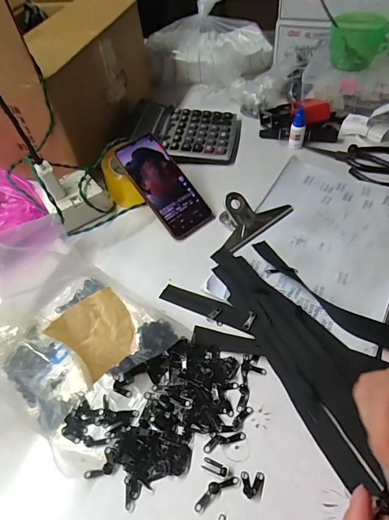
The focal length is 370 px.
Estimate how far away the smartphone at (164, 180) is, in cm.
55.5
